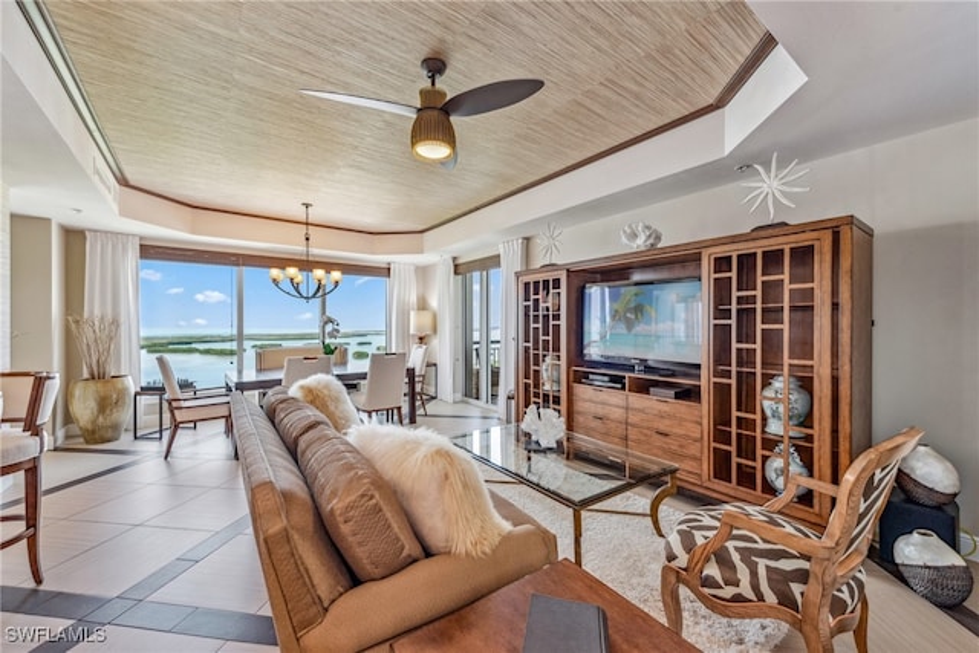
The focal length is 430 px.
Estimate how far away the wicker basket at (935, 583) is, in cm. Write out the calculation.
Opposite edges: (900, 574), (973, 574)
Actual span ~ 32.6 cm
Span in pixels = 973 - 900 = 73 px
Distance = focal length * actual span / span in pixels = 430 * 32.6 / 73 = 192.0 cm
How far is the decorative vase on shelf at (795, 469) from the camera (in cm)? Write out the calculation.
Opposite edges: (781, 443), (781, 494)
Actual span ~ 30.8 cm
Span in pixels = 494 - 443 = 51 px
Distance = focal length * actual span / span in pixels = 430 * 30.8 / 51 = 259.7 cm
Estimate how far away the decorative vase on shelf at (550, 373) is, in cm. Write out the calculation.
Opposite edges: (550, 355), (550, 392)
Actual span ~ 36.7 cm
Span in pixels = 392 - 355 = 37 px
Distance = focal length * actual span / span in pixels = 430 * 36.7 / 37 = 426.5 cm
